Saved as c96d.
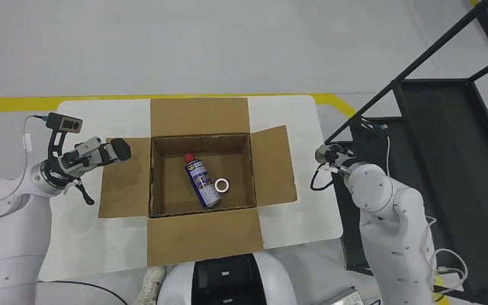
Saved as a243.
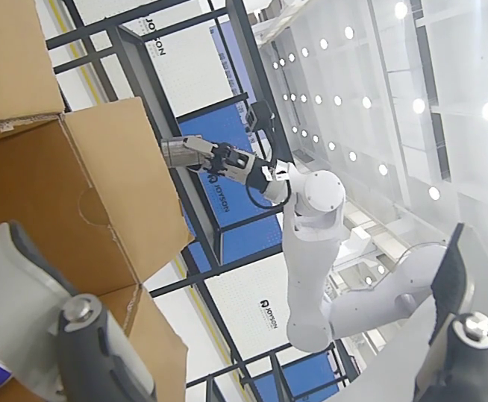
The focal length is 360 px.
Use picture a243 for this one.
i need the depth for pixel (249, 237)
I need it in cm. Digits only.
320.4
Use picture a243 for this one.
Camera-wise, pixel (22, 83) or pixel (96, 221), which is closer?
pixel (22, 83)
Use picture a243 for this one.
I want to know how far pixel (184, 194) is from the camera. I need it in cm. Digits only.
112.6
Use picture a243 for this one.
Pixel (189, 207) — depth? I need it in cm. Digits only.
114.3
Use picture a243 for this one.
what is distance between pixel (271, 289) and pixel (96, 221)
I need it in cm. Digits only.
323.7
